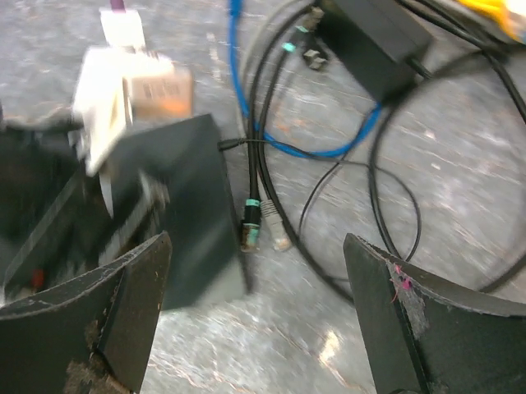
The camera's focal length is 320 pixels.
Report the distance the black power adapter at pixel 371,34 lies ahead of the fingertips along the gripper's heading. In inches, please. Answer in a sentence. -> The axial distance from the jaws to the black power adapter at pixel 371,34 is 6.6 in.
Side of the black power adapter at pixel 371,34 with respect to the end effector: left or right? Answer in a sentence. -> Compared with the jaws, the black power adapter at pixel 371,34 is off to the right.
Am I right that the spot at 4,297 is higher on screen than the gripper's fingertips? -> No.
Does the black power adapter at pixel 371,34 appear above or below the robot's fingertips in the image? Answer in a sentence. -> The black power adapter at pixel 371,34 appears above the robot's fingertips in the image.
